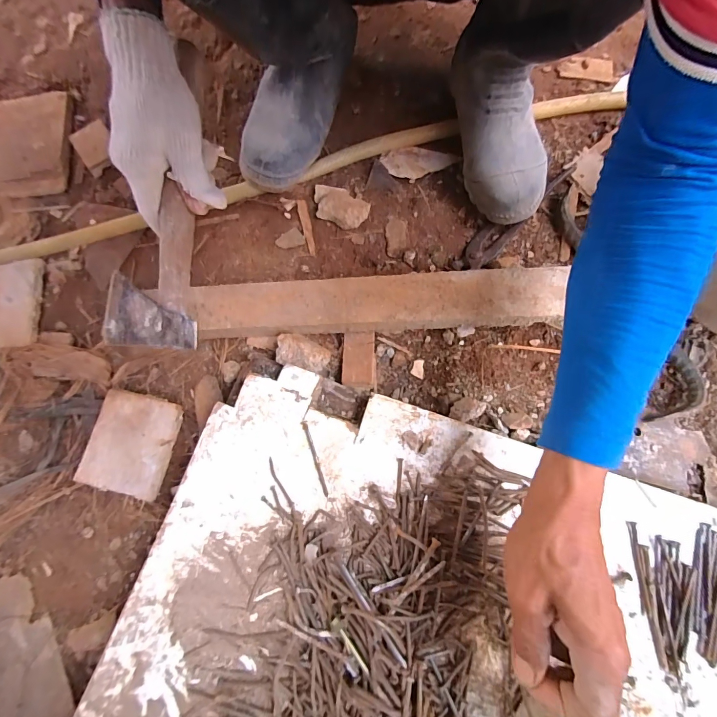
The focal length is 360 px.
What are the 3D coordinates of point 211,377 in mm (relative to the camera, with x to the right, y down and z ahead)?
(-172, 22, 428)

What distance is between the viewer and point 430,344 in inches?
16.91

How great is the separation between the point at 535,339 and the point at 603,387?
19.8 centimetres

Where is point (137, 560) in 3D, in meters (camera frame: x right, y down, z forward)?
(-0.235, 0.214, 0.387)

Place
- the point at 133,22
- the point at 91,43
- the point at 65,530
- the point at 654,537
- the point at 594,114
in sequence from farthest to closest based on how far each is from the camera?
the point at 91,43
the point at 594,114
the point at 65,530
the point at 654,537
the point at 133,22

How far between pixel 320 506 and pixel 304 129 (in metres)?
0.431

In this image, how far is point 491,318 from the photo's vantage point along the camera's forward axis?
388mm

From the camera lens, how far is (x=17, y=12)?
554 mm

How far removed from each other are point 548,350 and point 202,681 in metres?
0.465

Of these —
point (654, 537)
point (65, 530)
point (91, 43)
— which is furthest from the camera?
point (91, 43)

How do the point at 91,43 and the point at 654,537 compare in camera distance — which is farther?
the point at 91,43

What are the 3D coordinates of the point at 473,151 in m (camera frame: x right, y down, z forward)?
(0.135, -0.245, 0.430)

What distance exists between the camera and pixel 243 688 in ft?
1.001

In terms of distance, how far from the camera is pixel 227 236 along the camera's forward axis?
1.548 feet

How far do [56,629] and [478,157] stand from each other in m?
0.676

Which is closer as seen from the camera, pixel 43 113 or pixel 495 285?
pixel 495 285

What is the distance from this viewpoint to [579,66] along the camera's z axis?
517 mm

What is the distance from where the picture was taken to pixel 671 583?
322 mm

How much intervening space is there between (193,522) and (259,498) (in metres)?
0.064

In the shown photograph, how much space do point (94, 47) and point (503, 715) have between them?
943 mm

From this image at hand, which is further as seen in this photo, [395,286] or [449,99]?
[449,99]

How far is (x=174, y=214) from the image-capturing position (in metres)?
0.343

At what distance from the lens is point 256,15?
29.2 cm
